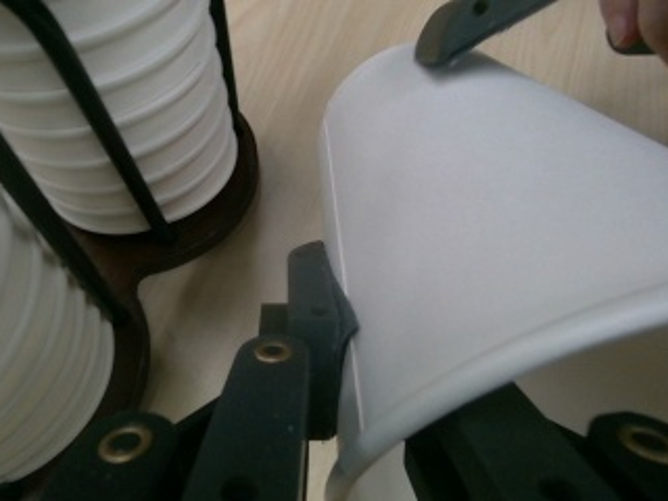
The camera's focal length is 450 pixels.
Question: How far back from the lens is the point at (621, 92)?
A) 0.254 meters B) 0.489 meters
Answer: A

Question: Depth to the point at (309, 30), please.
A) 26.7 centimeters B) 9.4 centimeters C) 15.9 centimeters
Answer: A

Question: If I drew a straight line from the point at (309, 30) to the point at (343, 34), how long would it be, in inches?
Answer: 0.8 inches.

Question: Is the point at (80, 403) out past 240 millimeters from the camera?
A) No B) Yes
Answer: A

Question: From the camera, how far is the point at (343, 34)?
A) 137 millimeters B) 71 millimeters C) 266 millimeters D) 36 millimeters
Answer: C

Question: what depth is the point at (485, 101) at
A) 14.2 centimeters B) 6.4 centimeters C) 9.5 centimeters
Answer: C

